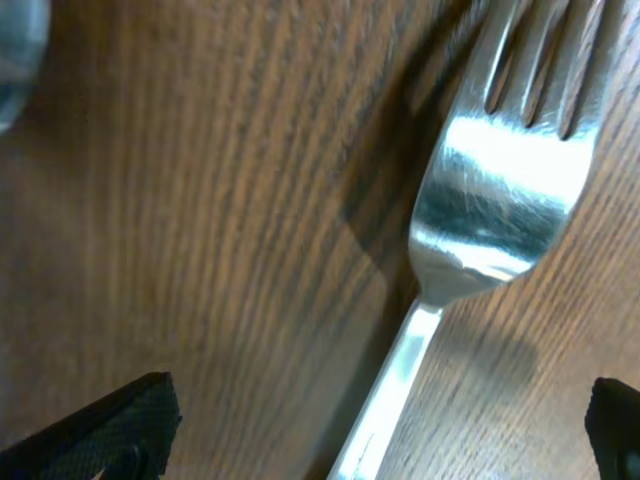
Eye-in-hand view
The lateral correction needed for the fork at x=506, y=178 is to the right.
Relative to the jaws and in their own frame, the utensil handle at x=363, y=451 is zero centimetres to the left, three centimetres down and one centimetre forward.
